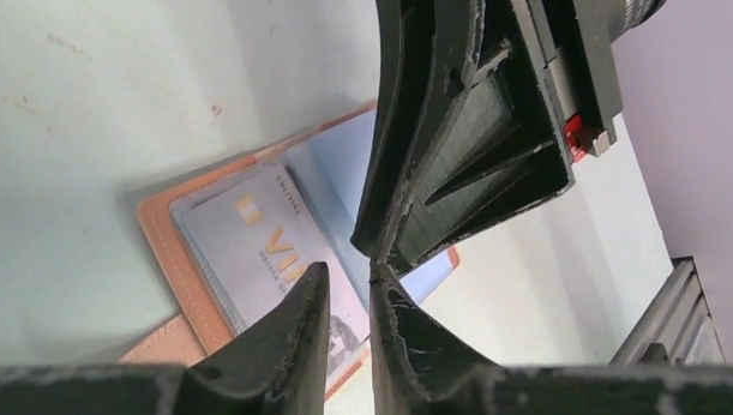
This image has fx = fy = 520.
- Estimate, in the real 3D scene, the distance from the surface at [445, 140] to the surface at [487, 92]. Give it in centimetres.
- 2.2 cm.
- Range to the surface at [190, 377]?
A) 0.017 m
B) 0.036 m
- B
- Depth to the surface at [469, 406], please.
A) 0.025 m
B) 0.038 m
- B
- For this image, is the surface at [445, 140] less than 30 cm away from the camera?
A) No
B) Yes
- B
